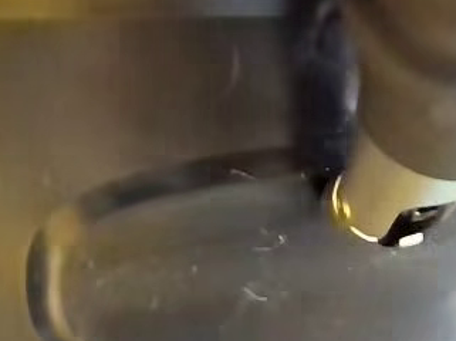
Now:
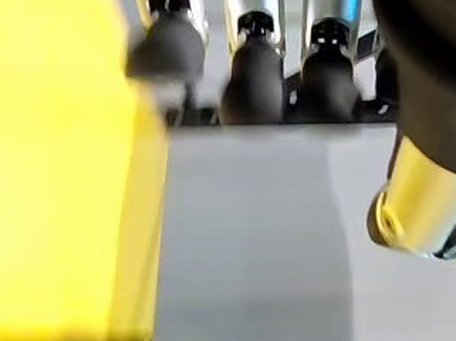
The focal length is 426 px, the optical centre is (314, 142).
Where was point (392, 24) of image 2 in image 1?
on the gripper
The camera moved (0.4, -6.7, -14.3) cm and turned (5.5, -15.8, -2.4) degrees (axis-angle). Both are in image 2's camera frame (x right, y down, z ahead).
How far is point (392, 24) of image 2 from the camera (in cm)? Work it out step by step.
Same point in image 1: it moves with the camera, so can't triangulate
Depth ~ 6.6 cm
